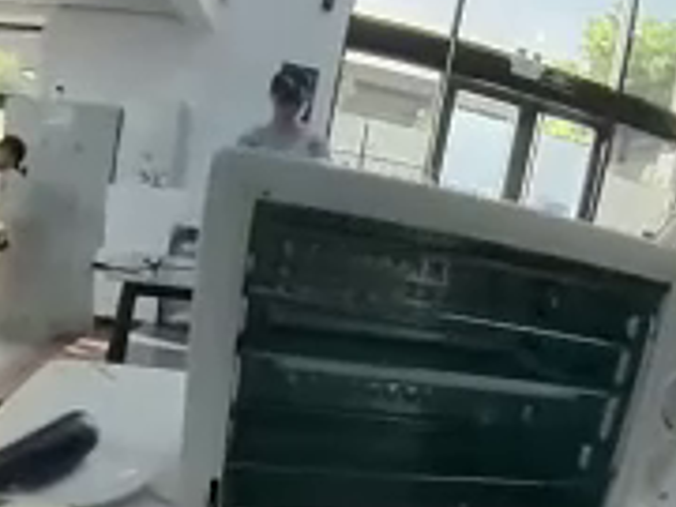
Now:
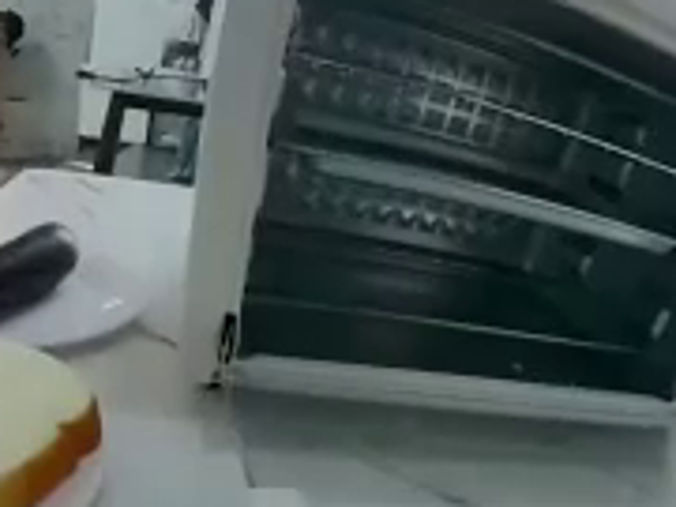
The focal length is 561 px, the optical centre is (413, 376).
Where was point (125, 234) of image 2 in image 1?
[136, 416]
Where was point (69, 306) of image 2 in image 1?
[93, 475]
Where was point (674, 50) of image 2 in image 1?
[551, 252]
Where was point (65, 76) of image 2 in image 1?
[81, 263]
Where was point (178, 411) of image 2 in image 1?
out of view
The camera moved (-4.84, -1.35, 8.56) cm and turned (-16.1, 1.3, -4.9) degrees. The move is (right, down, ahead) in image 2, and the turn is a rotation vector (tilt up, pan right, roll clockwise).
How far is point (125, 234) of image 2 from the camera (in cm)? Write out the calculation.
Match in image 1: (136, 416)
Lens distortion: too large to triangulate
Depth by eye ≈ 47.8 cm
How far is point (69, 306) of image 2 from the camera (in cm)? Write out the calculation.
Match in image 1: (93, 475)
Lens distortion: too large to triangulate
Depth by eye ≈ 33.9 cm
